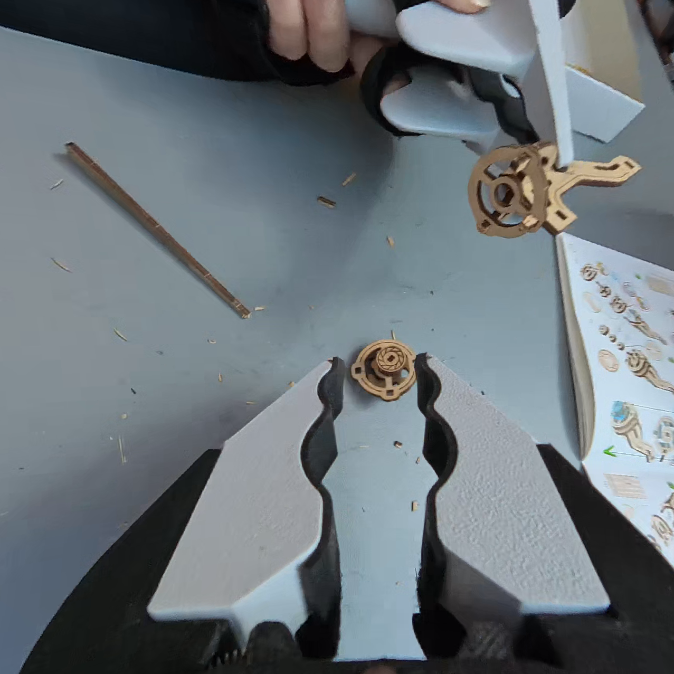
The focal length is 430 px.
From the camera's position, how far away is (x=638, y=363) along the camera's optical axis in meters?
0.23

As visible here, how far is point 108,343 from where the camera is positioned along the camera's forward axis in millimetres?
176

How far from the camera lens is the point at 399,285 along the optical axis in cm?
22.6

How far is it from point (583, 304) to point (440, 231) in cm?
9.9

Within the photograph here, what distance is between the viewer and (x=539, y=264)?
263mm

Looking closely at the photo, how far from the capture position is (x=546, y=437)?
0.694 feet

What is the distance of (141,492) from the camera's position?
0.16 meters

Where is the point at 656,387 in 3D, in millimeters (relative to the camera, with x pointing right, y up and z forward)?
(191, -29, 229)

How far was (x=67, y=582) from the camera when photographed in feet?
0.46

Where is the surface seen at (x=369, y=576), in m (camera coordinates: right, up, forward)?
(0.014, -0.098, 0.161)

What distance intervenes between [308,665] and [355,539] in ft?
0.41

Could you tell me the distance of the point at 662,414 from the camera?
22.2cm

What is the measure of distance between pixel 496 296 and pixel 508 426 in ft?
0.53

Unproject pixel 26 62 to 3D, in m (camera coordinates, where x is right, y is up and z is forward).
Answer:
(-0.128, 0.113, 0.218)

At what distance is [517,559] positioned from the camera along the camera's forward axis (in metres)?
0.06
